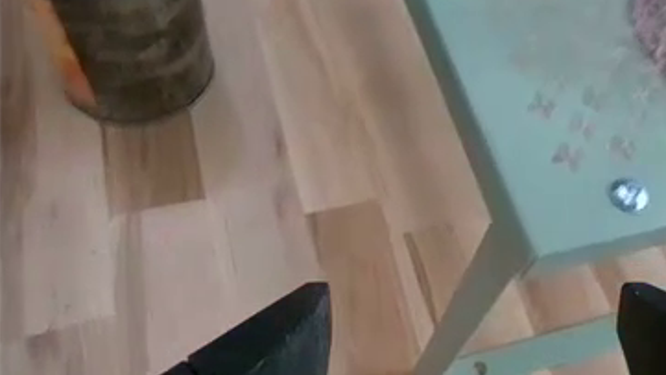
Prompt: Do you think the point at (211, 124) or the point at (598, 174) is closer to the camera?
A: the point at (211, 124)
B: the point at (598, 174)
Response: B

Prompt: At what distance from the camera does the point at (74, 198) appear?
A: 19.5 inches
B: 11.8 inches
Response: B

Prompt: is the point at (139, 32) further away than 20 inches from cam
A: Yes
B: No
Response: B

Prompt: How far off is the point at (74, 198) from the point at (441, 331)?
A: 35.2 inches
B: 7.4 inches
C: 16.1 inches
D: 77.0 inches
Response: B

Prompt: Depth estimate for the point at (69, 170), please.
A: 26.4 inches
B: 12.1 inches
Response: B

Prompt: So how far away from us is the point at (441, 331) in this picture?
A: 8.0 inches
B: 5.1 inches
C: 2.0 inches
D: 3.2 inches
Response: A

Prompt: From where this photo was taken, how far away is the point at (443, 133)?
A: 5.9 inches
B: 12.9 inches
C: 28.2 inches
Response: B

